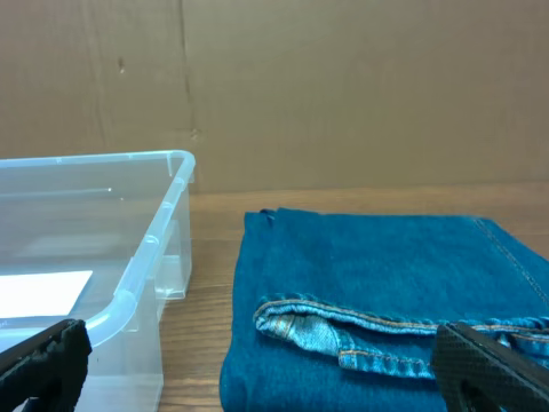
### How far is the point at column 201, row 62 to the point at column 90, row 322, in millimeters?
around 477 mm

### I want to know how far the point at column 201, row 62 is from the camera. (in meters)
around 0.56 m

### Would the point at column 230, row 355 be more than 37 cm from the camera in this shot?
no

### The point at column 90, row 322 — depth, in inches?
around 7 in

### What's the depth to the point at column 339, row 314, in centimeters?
around 27 cm

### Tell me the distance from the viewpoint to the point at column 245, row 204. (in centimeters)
around 60 cm

